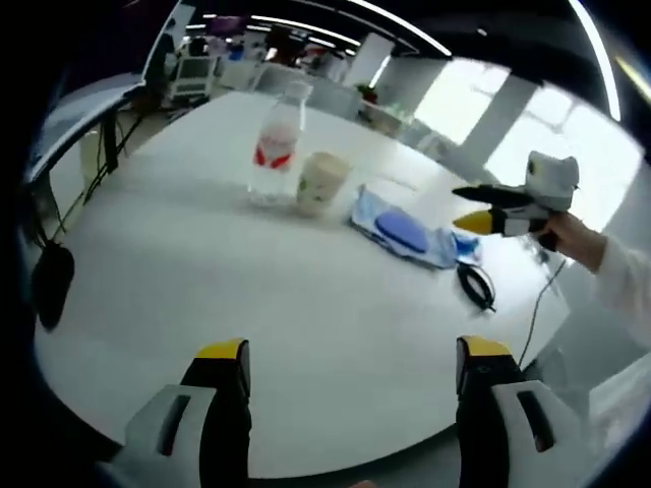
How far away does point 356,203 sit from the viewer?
1.176 feet

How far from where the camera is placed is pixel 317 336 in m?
0.202

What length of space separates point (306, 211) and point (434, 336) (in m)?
0.256

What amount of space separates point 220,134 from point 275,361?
0.485 meters

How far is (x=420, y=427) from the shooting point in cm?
16.4

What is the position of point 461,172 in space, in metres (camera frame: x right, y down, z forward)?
(1.662, -1.124, 2.669)

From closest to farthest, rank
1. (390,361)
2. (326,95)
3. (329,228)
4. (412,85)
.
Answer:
(390,361) → (329,228) → (326,95) → (412,85)

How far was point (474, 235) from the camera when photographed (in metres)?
0.609

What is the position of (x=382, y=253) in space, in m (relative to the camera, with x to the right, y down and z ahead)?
(0.057, 0.006, 0.336)

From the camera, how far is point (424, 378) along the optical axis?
212mm

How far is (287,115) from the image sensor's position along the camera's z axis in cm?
21.0

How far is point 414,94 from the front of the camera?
3680 millimetres

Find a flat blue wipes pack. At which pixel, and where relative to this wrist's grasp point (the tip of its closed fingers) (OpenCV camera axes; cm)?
[402, 230], offset (10.5, -8.7, 26.2)

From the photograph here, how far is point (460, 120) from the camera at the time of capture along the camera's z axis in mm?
2715

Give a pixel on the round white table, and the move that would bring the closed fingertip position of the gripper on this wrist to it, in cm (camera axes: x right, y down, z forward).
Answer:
[193,273], offset (-15.5, -2.6, 5.8)

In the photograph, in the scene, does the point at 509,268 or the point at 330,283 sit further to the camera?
the point at 509,268

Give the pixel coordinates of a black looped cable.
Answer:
[475,288]

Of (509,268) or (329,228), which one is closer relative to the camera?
(329,228)

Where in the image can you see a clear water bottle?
(275, 147)

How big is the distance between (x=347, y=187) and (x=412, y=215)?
16.4cm

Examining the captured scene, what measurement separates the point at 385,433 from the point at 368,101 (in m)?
3.730

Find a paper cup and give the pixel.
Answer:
(321,183)
